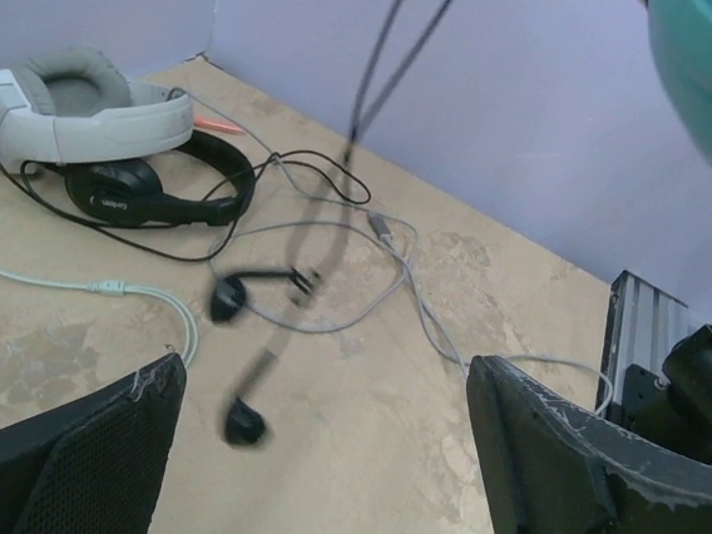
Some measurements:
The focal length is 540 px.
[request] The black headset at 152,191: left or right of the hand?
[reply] Left.
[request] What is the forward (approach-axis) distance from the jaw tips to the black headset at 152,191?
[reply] About 31.4 centimetres.
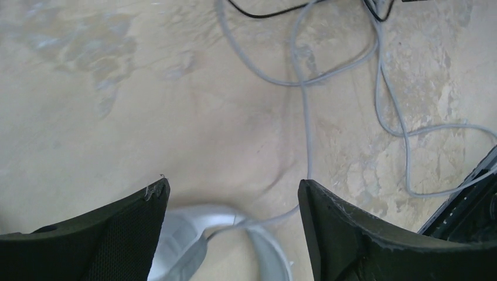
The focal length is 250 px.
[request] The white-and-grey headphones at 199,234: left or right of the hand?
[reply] Left.
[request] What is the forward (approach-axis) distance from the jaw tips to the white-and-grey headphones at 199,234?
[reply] About 0.8 centimetres.
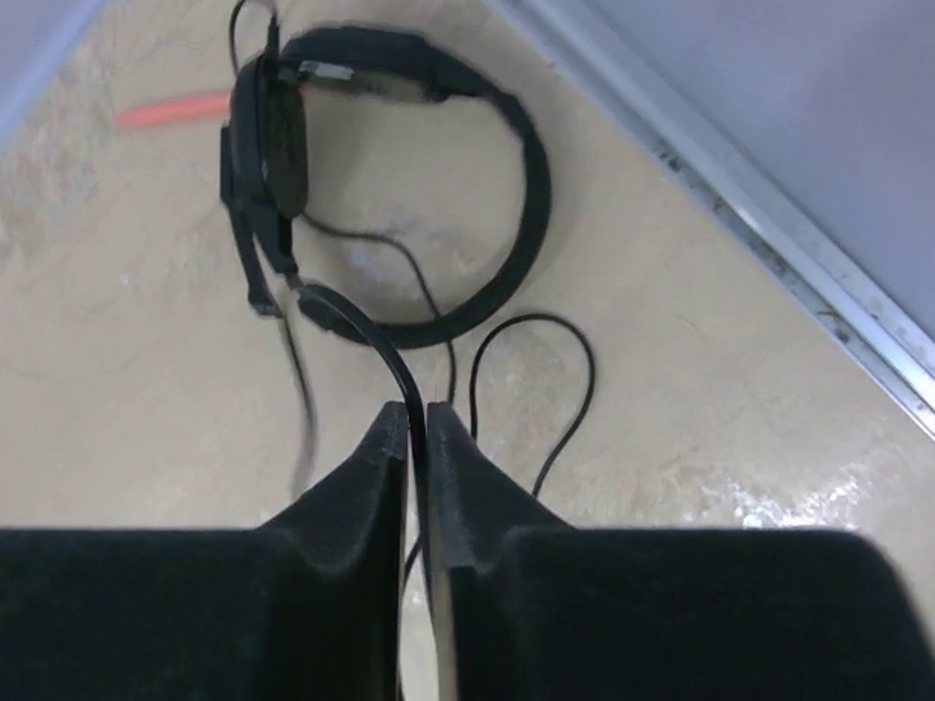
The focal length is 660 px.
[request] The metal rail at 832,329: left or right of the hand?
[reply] Right.
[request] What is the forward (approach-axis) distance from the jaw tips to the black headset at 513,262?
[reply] About 17.1 centimetres.
